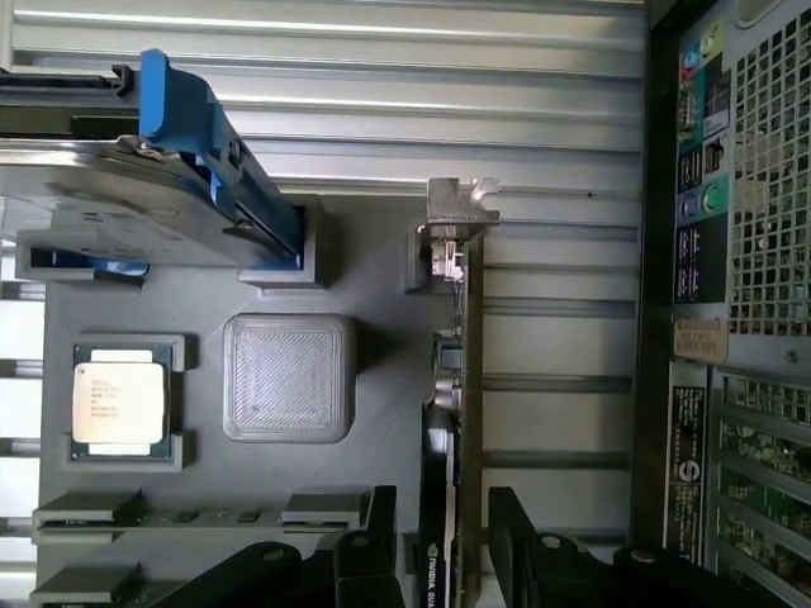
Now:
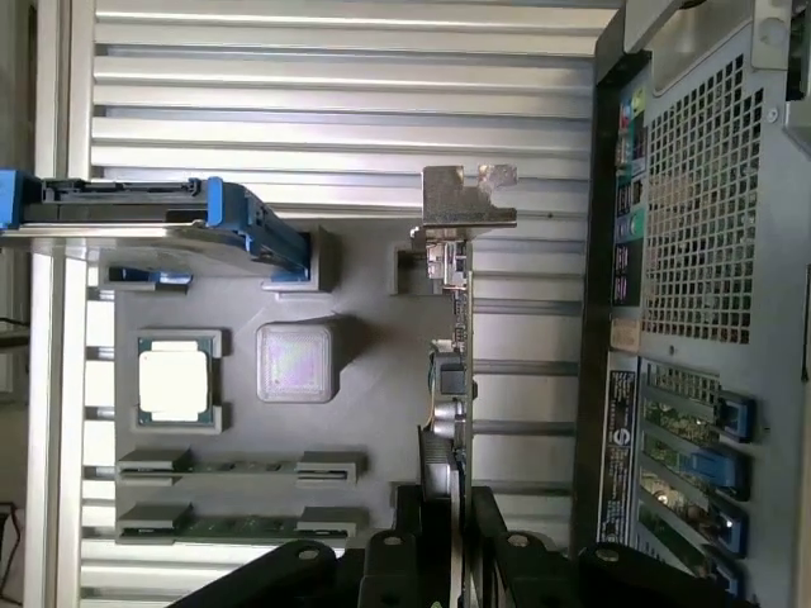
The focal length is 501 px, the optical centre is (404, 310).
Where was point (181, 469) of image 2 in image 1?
[126, 520]
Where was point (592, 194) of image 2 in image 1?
[646, 168]
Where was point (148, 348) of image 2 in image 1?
[87, 359]
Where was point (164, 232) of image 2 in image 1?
[75, 158]
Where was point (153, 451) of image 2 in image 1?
[91, 495]
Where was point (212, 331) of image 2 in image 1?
[172, 336]
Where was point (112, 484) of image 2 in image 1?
[29, 542]
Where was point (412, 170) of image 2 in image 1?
[427, 138]
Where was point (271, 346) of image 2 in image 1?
[247, 347]
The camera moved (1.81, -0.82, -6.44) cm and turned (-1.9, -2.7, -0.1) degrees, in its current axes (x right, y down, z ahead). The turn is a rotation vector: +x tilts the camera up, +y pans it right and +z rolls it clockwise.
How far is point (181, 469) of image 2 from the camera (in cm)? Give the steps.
Match in image 1: (126, 520)
Lens distortion: small
Corrected for the turn = (126, 520) rotated by (1.9, 2.7, 0.1) degrees = (159, 495)
Shift in y = 495 - 469 = 26 px
Pixels from centre = 495 - 310 = 185 px
Depth = (focal length · move down - pixels from centre · move ahead) / shift = (501 · (-0.82) - 185 · (-6.44)) / 26 = (-410.82 - (-1191.4)) / 26 = 780.58 / 26 = 30.0 cm
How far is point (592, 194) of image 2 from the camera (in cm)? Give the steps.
Match in image 1: (646, 168)
Lens distortion: small
Corrected for the turn = (646, 168) rotated by (1.9, 2.7, 0.1) degrees = (679, 147)
Shift in x = 679 - 592 = 87 px
Pixels from centre = 679 - 404 = 275 px
Depth = (focal length · move right - pixels from centre · move ahead) / shift = (501 · 1.81 - 275 · (-6.44)) / 87 = (906.81 - (-1771)) / 87 = 2677.81 / 87 = 30.8 cm
